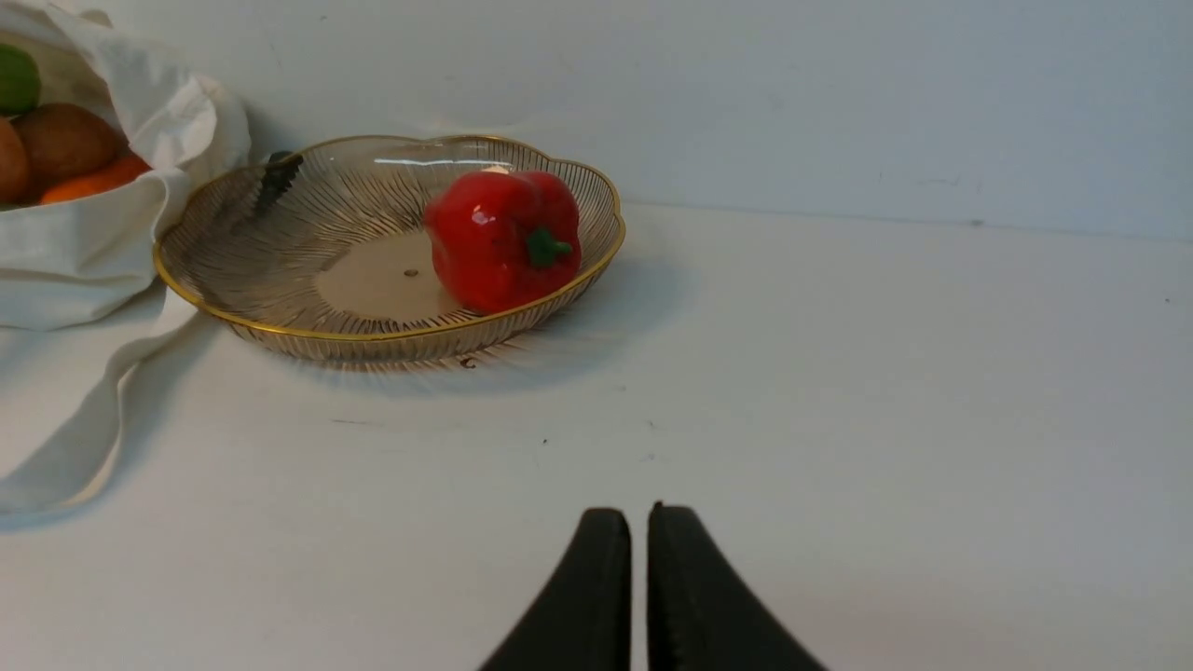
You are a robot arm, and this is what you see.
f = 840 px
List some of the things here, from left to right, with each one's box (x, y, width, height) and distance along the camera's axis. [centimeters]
white cloth bag: [0, 0, 250, 518]; 41.0 cm
green vegetable: [0, 44, 42, 72]; 46.7 cm
brown potato: [0, 116, 30, 88]; 45.6 cm
brown potato: [13, 103, 111, 85]; 48.2 cm
orange carrot: [40, 154, 111, 51]; 50.7 cm
glass bowl: [154, 136, 471, 227]; 49.6 cm
red bell pepper: [424, 171, 158, 142]; 40.3 cm

